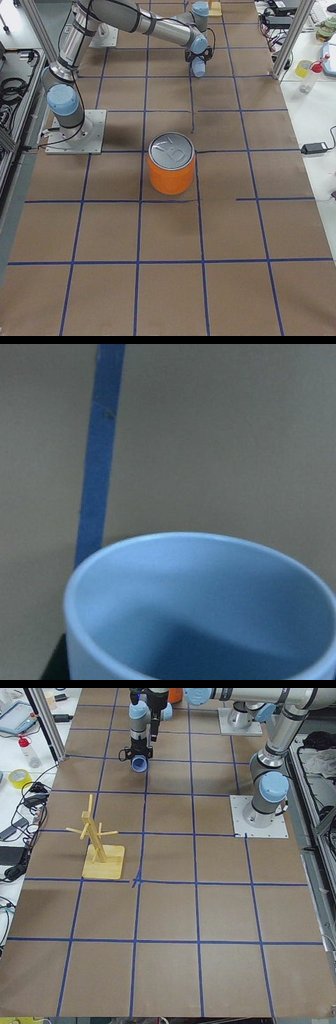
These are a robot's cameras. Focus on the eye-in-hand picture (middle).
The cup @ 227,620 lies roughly 1.9 cm from the fingertips.
